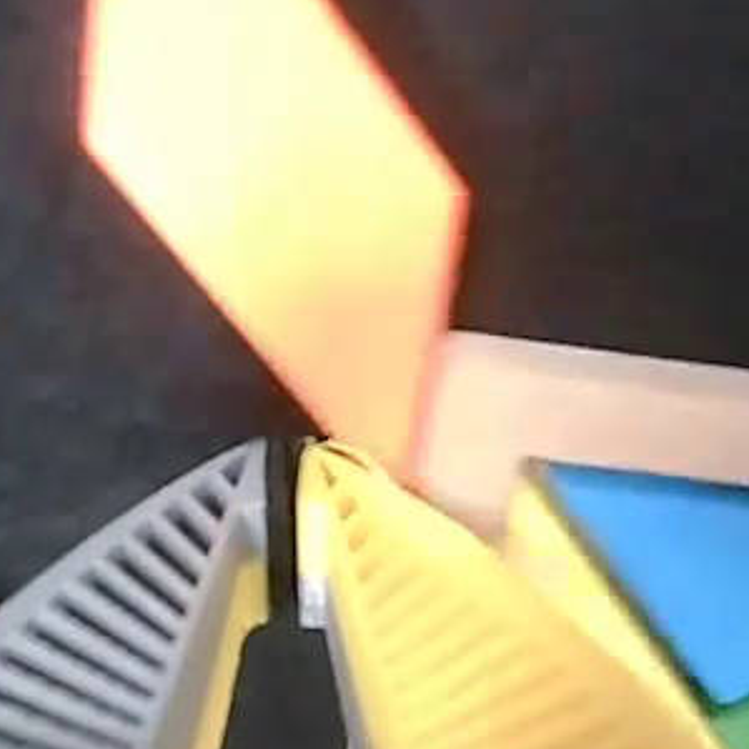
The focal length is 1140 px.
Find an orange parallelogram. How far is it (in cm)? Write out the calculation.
Position in the image: (244, 116)
Opposite edges: (123, 192), (348, 23)
Size in pixels = √((348 − 123)² + (192 − 23)²) = 281 px
Physical size ≈ 2.6 cm
Distance from the camera = focal length × physical size / size in pixels = 1140 × 2.6 / 281 = 10.5 cm
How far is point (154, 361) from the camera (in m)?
0.12
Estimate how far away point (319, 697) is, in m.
0.13
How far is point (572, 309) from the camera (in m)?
0.12
